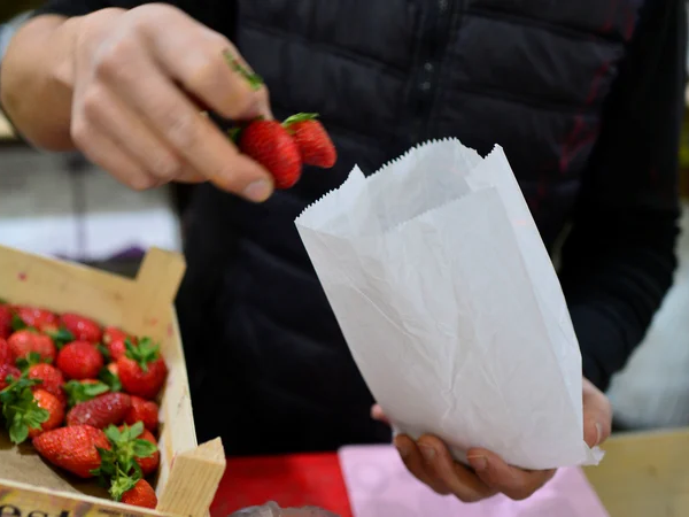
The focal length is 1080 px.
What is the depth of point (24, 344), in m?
0.681
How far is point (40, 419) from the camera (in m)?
0.615
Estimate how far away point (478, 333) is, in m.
0.579
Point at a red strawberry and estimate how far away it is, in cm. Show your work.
Location: (74, 448)
Edge pixels: (33, 444), (108, 449)
Size in the image = √((108 − 33)² + (449 − 444)²) = 75 px
Actual size ≈ 4.1 cm
Distance from the camera = focal length × actual size ÷ size in the image = 1080 × 4.1 ÷ 75 = 59.0 cm
